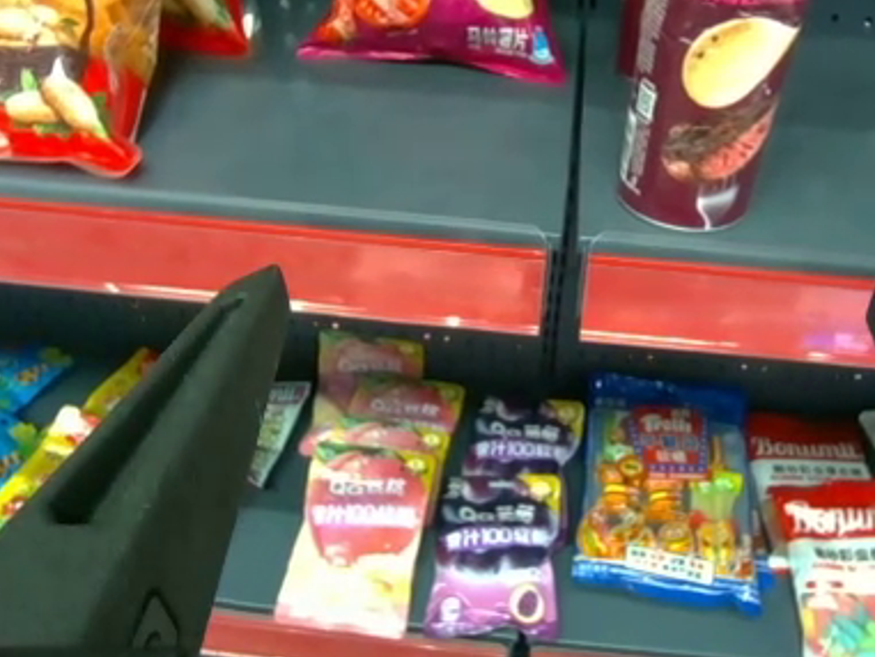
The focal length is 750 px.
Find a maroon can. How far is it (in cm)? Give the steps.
Location: (715, 42)
Endpoints: (637, 56), (788, 69)
Apparent size = √((788 - 637)² + (69 - 56)²) = 152 px
Real size ≈ 6.3 cm
Distance from the camera = focal length · real size / apparent size = 750 · 6.3 / 152 = 31.1 cm
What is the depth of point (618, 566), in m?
0.63
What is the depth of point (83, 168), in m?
0.35
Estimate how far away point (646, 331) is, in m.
0.34
